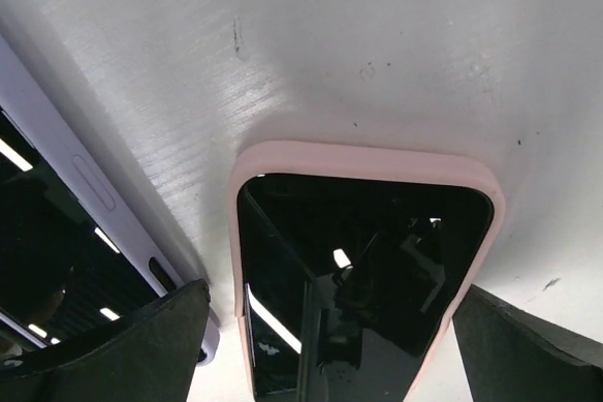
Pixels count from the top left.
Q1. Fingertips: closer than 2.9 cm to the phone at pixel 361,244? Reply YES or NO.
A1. NO.

